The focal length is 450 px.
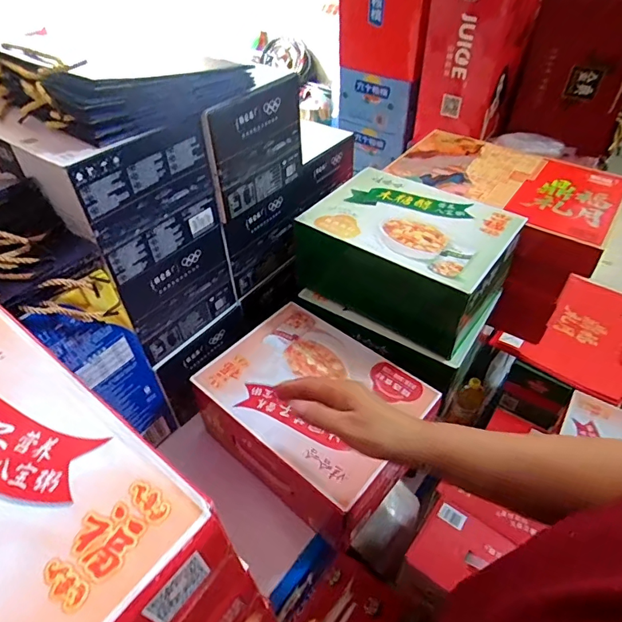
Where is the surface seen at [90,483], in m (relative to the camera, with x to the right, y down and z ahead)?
(-0.121, 0.094, 0.245)

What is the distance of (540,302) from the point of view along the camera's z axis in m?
0.750

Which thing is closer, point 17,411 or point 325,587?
point 17,411

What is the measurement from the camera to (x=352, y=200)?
2.253ft

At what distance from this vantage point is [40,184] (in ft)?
1.510

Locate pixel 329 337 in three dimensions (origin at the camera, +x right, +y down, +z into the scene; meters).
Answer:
(0.027, 0.039, 0.658)

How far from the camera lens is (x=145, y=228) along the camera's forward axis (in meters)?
0.499

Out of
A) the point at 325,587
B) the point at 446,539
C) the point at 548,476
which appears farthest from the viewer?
the point at 325,587

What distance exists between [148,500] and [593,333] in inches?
49.48

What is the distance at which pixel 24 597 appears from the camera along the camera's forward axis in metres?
0.208

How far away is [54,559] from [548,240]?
709mm

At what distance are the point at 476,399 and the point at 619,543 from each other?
1139 millimetres

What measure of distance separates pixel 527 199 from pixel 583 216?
88mm

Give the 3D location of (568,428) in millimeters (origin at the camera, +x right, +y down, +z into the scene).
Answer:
(534, 243, 930)

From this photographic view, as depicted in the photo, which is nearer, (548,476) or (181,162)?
(548,476)

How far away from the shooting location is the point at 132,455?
25.5 centimetres

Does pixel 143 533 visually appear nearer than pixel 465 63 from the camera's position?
Yes

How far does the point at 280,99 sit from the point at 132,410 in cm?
44.7

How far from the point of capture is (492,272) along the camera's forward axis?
602 mm

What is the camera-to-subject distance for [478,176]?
83.1cm

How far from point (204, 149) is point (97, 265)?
178 millimetres

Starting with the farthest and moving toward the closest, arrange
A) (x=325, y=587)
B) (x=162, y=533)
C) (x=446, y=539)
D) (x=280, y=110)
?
1. (x=325, y=587)
2. (x=446, y=539)
3. (x=280, y=110)
4. (x=162, y=533)

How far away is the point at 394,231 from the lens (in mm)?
624
